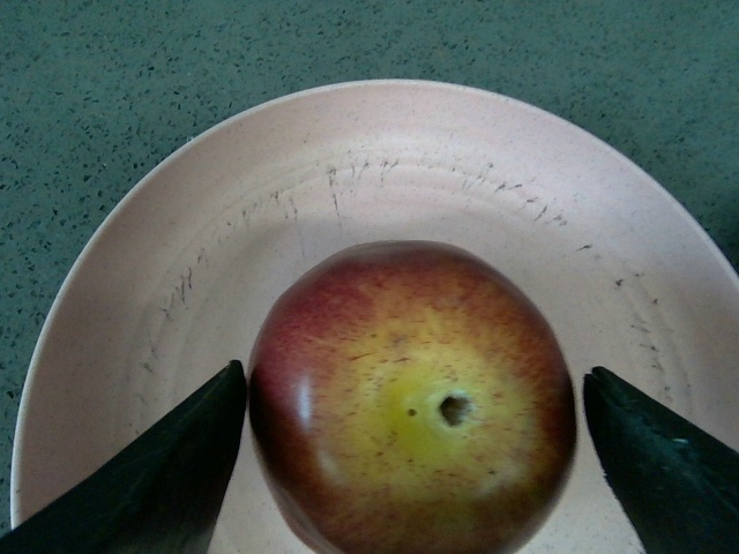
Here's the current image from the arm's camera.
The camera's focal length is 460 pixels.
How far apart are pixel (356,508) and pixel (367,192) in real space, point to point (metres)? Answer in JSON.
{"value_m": 0.123}
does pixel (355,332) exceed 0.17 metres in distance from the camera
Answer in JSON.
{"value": false}
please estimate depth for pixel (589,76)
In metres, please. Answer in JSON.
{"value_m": 0.229}
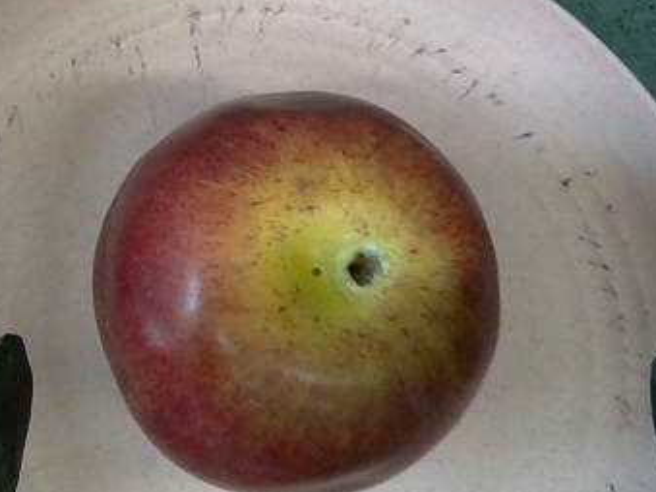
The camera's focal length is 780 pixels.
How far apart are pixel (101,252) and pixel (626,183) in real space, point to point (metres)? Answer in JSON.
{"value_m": 0.150}
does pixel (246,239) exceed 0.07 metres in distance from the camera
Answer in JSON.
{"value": true}
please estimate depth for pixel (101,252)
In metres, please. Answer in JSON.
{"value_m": 0.144}
